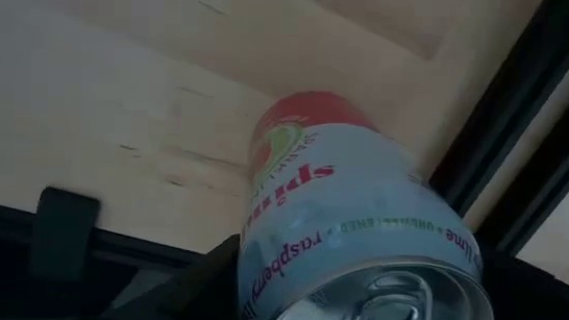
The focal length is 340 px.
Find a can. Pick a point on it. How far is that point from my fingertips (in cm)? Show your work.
Where the fingertips would meet: at (349, 247), depth ≈ 10.9 cm
Can: at (364, 302), depth ≈ 7.5 cm
Ahead = object depth - fingertip depth = 7.5 - 10.9 = -3.4 cm
Right of the fingertips ≈ 0.0 cm
Down from the fingertips ≈ 0.7 cm
Straight-line distance = √(ahead² + right² + down²) = √((-3.4)² + 0.0² + 0.7²) = 3.5 cm
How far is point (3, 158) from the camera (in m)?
0.16
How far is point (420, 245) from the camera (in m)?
0.07
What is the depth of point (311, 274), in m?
0.07
